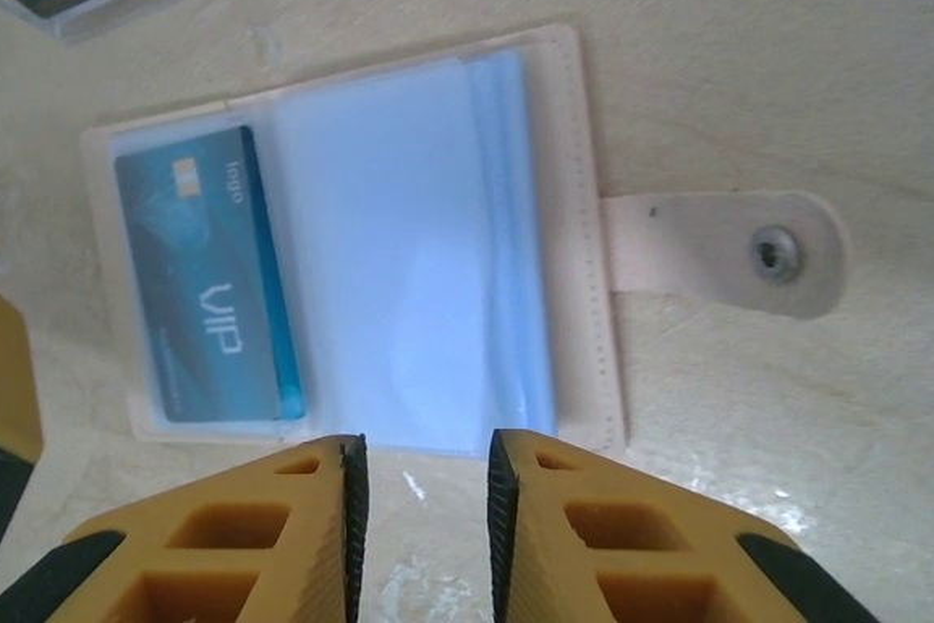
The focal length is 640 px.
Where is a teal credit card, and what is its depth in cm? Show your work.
Pixel: (211, 295)
Endpoints: (179, 143), (233, 419)
Size in the image = sqrt((233 - 179)^2 + (419 - 143)^2) = 281 px
Actual size: about 8.6 cm
Depth = focal length * actual size / size in the image = 640 * 8.6 / 281 = 19.6 cm
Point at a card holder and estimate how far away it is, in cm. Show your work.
Pixel: (431, 190)
Endpoints: (327, 78), (380, 445)
Size in the image = sqrt((380 - 327)^2 + (445 - 78)^2) = 371 px
Actual size: about 10.3 cm
Depth = focal length * actual size / size in the image = 640 * 10.3 / 371 = 17.8 cm
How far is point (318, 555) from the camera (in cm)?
6.5
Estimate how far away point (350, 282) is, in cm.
17.4
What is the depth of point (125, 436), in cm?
22.6
